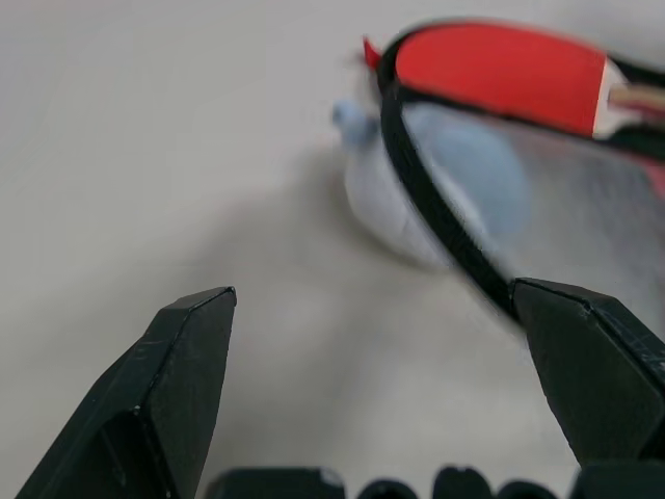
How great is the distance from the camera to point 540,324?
0.294 ft

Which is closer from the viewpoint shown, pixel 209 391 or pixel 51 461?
pixel 51 461

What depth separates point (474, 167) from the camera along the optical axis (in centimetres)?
16.2

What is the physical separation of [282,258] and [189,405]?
0.392 feet

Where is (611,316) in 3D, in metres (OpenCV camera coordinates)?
(0.049, 0.012, 0.071)

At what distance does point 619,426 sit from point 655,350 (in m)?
0.014

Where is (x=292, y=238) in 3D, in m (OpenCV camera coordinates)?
(-0.019, -0.006, 0.195)

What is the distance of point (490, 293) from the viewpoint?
107mm

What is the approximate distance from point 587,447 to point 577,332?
0.022 m

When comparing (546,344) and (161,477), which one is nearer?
(161,477)

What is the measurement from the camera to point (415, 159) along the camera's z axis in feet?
0.387

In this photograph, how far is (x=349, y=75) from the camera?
283 mm

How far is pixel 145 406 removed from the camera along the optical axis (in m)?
0.058

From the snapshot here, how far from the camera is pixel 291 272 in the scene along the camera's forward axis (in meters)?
0.184

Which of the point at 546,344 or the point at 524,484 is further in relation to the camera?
the point at 546,344

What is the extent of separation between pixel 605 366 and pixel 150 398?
0.074m

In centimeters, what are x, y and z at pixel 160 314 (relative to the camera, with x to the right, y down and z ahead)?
(-3.2, 1.2, 7.7)

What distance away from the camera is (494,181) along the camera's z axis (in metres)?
0.165

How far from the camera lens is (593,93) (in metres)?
0.277
